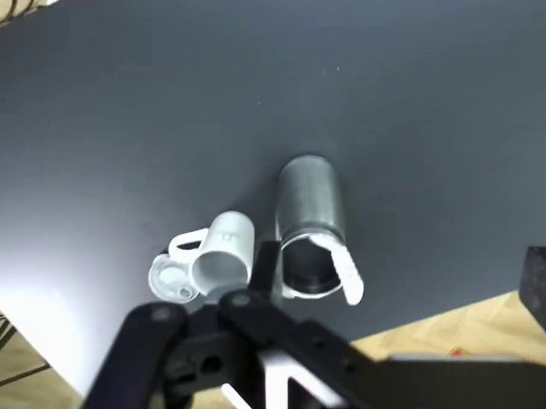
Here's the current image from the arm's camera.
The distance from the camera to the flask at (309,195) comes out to 0.560 m.
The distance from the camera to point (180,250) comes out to 0.646 m.
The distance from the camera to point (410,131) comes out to 0.653 m.
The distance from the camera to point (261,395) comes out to 0.107 m.
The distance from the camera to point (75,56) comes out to 0.639 m.
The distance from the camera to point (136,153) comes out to 0.696 m.
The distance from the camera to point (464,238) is 0.731 m.
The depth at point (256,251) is 0.752 m.
